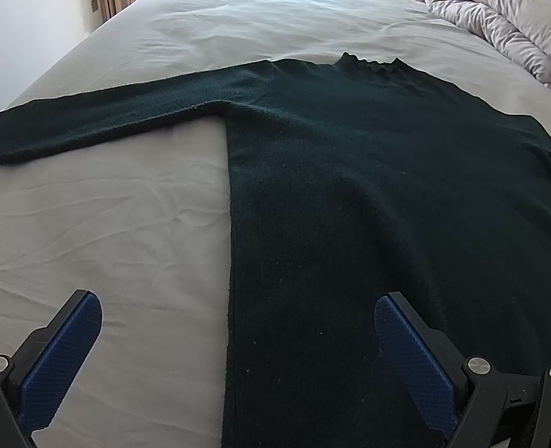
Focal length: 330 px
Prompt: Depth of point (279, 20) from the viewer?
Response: 76.2 cm

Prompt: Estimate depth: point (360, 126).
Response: 43.3 cm

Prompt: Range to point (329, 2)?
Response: 100.7 cm

